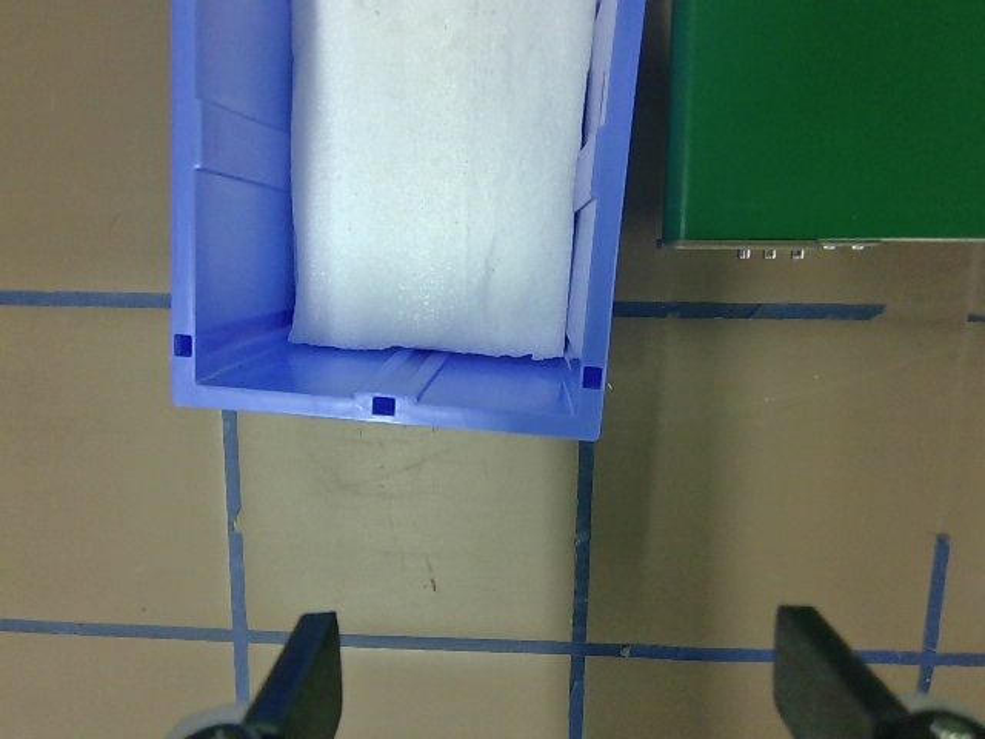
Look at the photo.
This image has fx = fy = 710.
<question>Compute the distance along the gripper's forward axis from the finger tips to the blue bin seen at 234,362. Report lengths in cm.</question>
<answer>20.9 cm</answer>
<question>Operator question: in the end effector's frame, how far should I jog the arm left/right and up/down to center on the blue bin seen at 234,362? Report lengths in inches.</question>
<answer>5.8 in to the left, 1.5 in up</answer>
